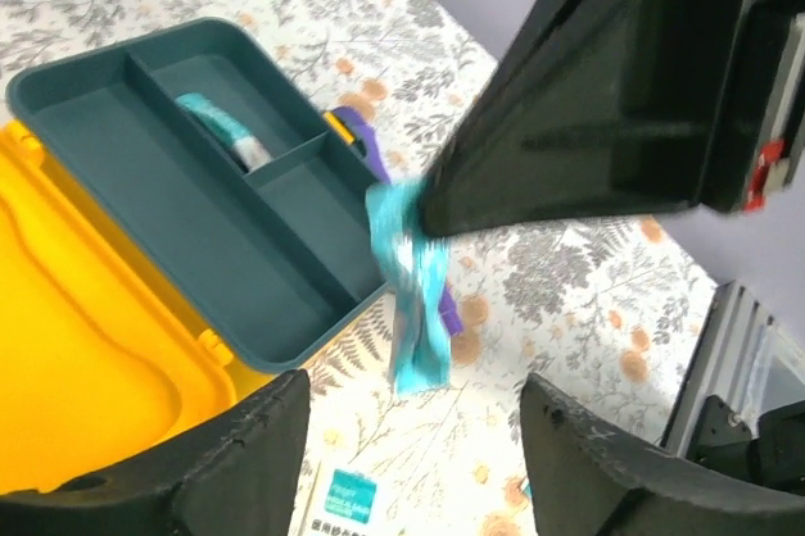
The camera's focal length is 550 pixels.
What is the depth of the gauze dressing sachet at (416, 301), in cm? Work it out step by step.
Actual size: about 5.5 cm
Edges: (400, 182), (429, 389)
Size in pixels = sqrt((429 - 400)^2 + (389 - 182)^2) = 209 px
Distance = focal length * actual size / size in pixels = 550 * 5.5 / 209 = 14.5 cm
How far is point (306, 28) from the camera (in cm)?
58.3
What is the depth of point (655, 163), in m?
0.154
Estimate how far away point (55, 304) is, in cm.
28.7
